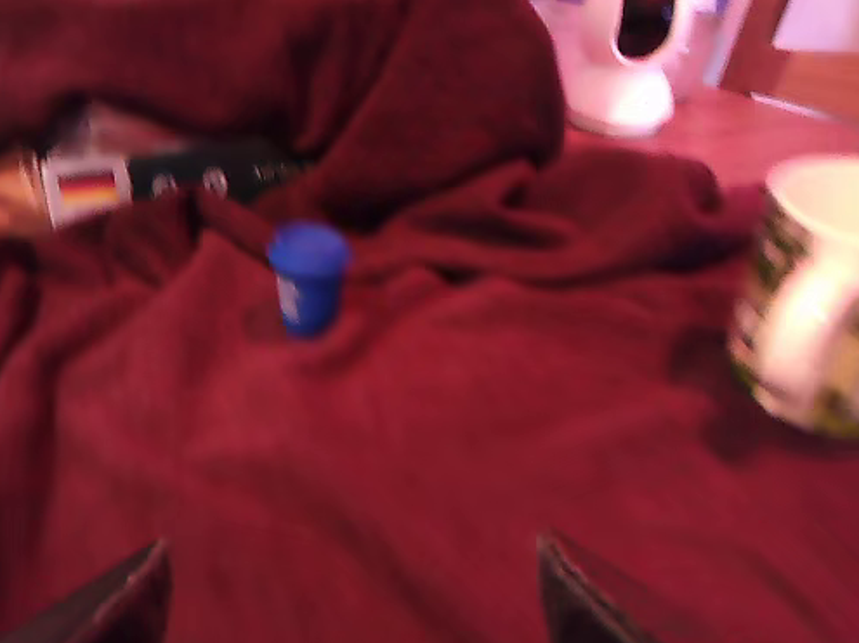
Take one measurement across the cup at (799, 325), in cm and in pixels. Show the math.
True span ≈ 10.5 cm
Edge pixels: (799, 160), (799, 425)
Span in pixels = 425 - 160 = 265 px
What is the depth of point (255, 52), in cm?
37.2
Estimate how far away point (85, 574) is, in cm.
23.1
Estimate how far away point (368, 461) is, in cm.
27.3
